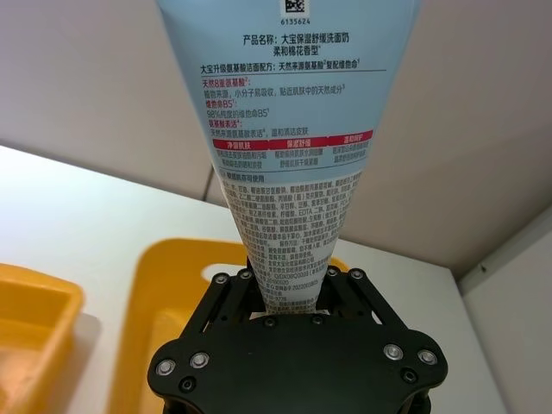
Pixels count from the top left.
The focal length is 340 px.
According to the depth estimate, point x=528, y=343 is 44.1 cm from the camera.
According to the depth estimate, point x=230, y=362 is 10.7 cm from the camera.
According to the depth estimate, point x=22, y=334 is 28.3 cm from the camera.
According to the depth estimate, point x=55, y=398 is 26.4 cm from the camera.
